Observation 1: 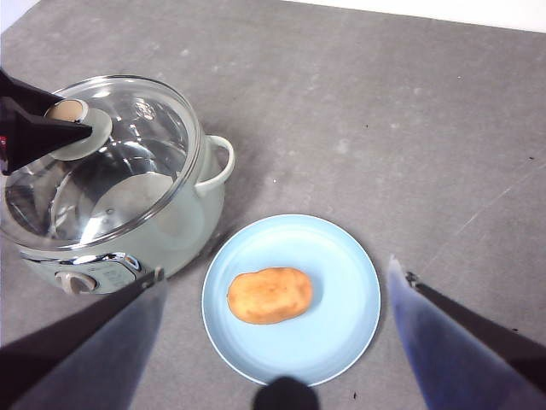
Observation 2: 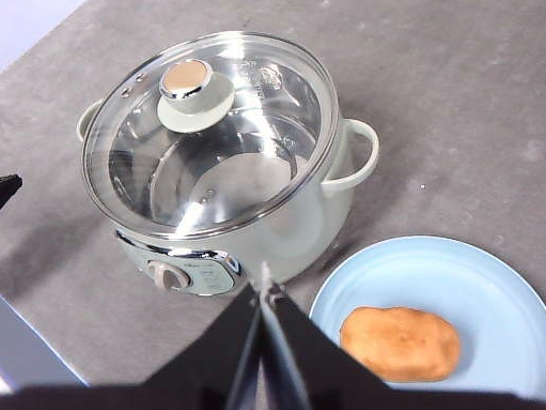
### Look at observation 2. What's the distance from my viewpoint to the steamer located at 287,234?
410 millimeters

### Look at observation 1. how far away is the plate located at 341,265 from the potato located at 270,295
107 millimeters

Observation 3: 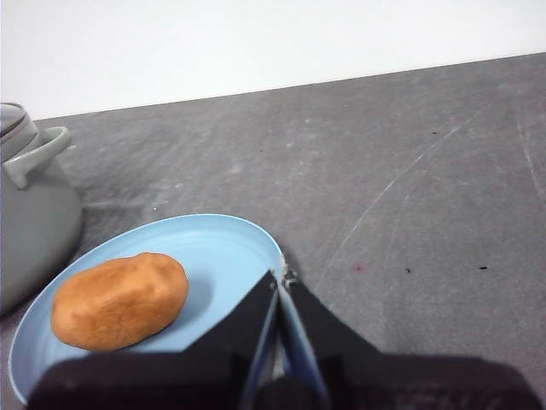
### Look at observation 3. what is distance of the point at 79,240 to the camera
395 millimeters

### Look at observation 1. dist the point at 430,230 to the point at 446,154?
124 millimeters

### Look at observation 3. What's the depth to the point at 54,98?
869 millimeters

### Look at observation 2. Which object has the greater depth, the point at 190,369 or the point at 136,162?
The point at 136,162

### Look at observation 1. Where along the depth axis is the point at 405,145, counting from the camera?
556 millimeters

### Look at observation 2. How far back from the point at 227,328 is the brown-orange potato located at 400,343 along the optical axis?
276 millimeters

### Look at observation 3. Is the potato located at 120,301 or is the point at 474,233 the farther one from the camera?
The point at 474,233

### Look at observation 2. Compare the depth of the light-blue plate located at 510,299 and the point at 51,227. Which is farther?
The point at 51,227

